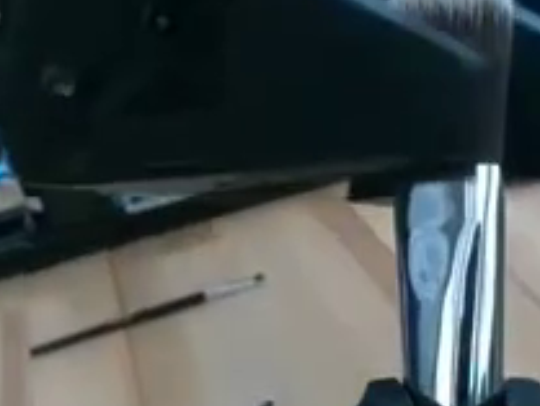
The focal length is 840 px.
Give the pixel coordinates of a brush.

<448, 265>

